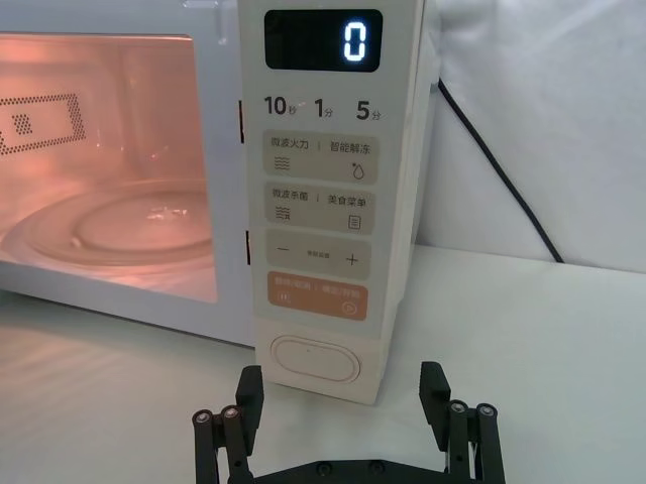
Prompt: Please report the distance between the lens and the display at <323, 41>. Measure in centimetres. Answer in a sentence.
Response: The display at <323, 41> has a depth from the camera of 17.2 centimetres.

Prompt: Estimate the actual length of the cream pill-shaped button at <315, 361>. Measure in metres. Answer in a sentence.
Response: At its longest, the cream pill-shaped button at <315, 361> measures roughly 0.057 metres.

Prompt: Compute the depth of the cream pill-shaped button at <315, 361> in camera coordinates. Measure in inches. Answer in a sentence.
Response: The cream pill-shaped button at <315, 361> lies at roughly 9.7 inches from the camera.

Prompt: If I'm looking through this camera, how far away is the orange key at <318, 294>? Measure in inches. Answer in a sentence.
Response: The camera sees the orange key at <318, 294> at a depth of 8.9 inches.

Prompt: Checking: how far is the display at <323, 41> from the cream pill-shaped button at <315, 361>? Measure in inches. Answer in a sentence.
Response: The estimated distance from the cream pill-shaped button at <315, 361> to the display at <323, 41> is 7.0 inches.

